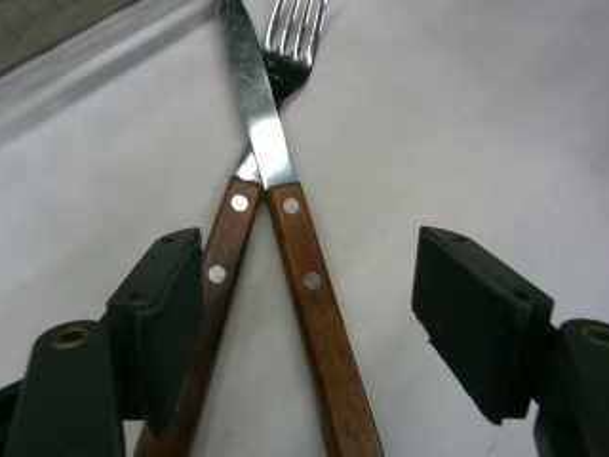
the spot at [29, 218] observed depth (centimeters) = 13.9
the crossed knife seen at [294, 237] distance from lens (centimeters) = 14.5
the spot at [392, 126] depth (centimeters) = 18.1
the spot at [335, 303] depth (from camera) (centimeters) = 14.1
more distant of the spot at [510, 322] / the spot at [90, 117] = spot at [90, 117]
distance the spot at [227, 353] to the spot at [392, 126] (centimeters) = 11.5
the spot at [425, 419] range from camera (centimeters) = 14.6
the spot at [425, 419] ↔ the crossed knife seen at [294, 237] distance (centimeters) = 7.9
